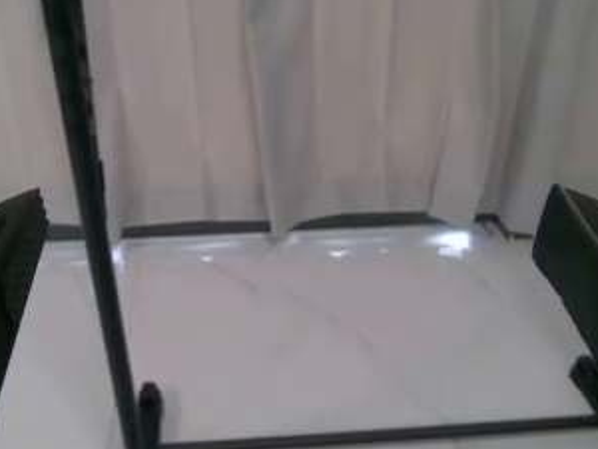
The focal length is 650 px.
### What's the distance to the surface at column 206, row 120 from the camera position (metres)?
It's about 1.38 m away.

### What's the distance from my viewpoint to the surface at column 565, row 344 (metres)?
Somewhere near 1.19 m.

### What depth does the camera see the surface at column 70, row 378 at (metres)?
It's 1.08 m away.

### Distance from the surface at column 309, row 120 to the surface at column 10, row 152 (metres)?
About 0.65 m.

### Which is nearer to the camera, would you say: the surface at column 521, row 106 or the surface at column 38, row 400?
It looks like the surface at column 38, row 400 is nearer.

